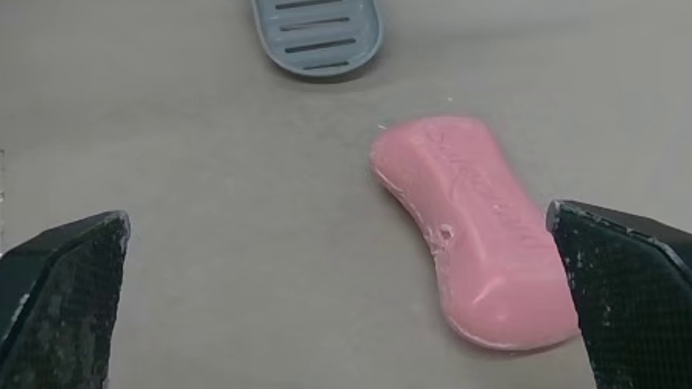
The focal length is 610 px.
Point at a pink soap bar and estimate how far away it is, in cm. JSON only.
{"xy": [499, 271], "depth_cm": 17.3}
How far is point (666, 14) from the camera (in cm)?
32.1
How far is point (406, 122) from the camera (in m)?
0.24
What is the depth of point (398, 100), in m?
0.25
